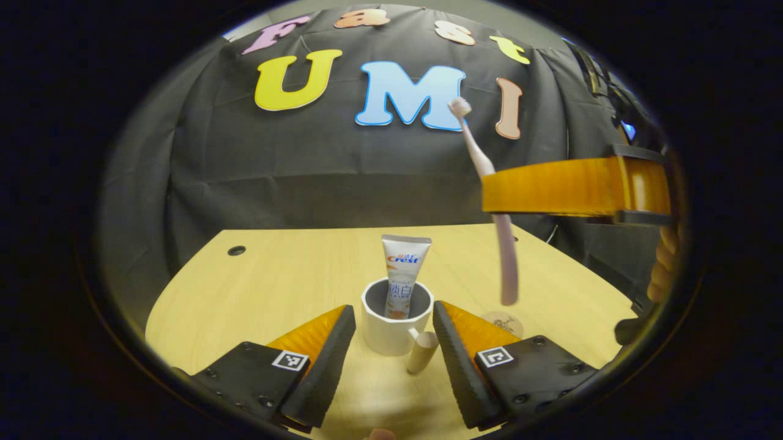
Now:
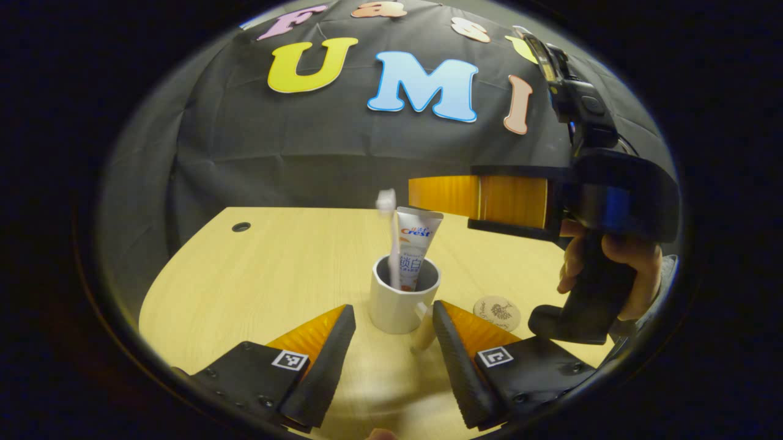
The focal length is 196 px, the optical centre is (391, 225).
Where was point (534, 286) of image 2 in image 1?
[540, 299]
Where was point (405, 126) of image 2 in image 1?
[395, 140]
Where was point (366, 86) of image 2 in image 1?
[353, 100]
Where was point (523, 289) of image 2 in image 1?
[527, 303]
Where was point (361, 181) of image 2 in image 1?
[353, 199]
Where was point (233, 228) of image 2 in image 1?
[229, 252]
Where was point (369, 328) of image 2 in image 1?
[364, 348]
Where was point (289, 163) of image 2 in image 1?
[281, 183]
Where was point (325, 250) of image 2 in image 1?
[319, 272]
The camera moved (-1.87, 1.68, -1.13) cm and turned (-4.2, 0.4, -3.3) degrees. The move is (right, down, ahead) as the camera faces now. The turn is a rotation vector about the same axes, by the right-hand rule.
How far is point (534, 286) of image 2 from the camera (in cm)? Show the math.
In image 1: (540, 299)
Lens distortion: too large to triangulate
Estimated depth ~ 34.8 cm
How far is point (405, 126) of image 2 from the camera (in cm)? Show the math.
In image 1: (395, 140)
Lens distortion: too large to triangulate
Estimated depth ~ 59.4 cm
